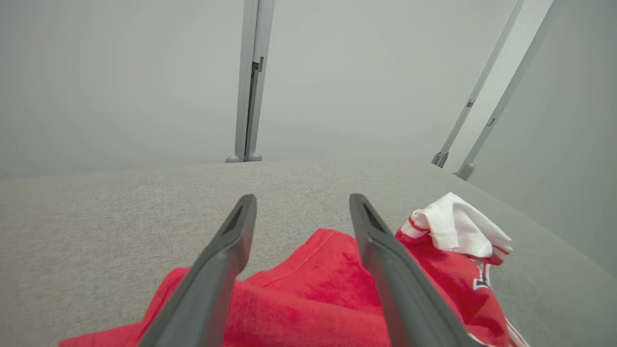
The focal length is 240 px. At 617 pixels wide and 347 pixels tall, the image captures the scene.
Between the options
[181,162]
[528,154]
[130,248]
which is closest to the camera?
[130,248]

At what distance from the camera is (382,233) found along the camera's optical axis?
0.082 meters

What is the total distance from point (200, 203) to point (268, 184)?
86 mm

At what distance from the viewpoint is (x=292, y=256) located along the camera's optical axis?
194mm

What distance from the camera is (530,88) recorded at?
749 mm

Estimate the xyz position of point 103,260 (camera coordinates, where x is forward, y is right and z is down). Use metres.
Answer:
(0.173, -0.153, 0.071)

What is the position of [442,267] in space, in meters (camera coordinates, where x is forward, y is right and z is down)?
(0.187, 0.109, 0.080)

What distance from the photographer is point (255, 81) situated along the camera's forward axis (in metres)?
0.490

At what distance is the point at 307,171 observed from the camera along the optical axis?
0.362 m

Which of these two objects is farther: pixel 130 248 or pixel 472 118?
pixel 472 118

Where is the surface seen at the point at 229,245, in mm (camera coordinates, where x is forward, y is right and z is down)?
(77, -25, 25)

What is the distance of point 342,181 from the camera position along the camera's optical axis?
35.9 cm

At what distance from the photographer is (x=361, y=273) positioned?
7.08 inches

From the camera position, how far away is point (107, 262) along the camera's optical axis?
173mm

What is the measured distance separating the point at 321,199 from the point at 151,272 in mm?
188

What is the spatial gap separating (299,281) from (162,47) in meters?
0.413

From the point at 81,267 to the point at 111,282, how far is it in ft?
0.093

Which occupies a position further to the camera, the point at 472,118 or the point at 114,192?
the point at 472,118

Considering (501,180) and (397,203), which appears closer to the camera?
(397,203)

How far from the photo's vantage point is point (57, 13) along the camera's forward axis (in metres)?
0.288

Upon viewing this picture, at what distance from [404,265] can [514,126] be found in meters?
1.014

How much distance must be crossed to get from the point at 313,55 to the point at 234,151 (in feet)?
0.919

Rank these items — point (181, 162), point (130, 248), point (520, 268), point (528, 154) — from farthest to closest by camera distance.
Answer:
point (528, 154), point (181, 162), point (520, 268), point (130, 248)
